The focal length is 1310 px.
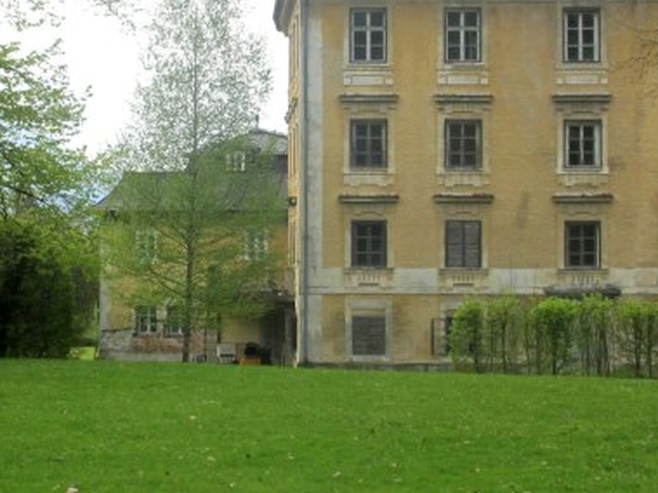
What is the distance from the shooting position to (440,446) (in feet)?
52.4

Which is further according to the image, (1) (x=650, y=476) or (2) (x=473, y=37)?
(2) (x=473, y=37)

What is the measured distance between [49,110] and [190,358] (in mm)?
27090

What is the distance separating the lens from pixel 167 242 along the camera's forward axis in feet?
149

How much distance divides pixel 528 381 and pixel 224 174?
72.1 ft

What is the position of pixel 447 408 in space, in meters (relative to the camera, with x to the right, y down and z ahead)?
(1.73, 2.39, 19.71)

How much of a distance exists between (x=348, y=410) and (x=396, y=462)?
453 centimetres

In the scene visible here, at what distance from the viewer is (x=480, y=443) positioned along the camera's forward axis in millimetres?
16195

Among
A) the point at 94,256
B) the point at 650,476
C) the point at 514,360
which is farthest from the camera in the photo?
the point at 514,360

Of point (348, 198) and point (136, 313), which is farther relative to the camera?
point (136, 313)

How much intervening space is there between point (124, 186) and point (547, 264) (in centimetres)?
1475

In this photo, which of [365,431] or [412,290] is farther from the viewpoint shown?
[412,290]

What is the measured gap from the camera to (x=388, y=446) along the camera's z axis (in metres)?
16.0

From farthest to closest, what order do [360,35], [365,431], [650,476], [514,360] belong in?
[360,35] → [514,360] → [365,431] → [650,476]

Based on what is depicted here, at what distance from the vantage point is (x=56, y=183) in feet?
83.3

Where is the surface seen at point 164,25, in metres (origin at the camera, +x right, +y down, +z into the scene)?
(-6.00, -8.06, 47.22)

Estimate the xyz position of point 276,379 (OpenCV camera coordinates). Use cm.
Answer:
(-99, 249, 2479)

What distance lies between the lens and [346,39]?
4428 cm

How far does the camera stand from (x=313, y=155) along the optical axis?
44.5 meters

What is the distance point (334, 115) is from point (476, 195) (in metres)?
5.52

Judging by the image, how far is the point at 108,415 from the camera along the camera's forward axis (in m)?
18.3

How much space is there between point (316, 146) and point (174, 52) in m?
6.76

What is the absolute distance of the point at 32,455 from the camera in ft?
48.9
